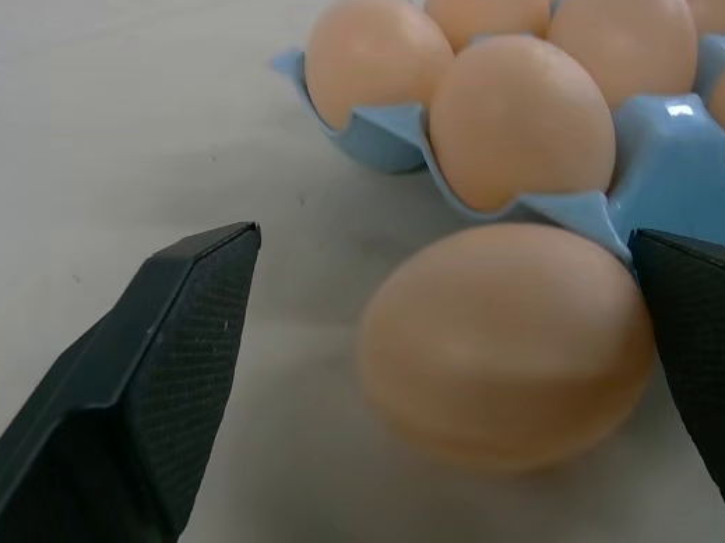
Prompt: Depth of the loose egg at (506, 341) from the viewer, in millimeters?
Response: 81 mm

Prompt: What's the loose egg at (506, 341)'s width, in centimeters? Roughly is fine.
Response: 5 cm

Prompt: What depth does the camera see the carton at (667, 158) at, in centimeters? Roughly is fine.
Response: 12 cm

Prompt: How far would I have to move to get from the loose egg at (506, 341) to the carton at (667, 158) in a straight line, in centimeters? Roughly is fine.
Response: 7 cm

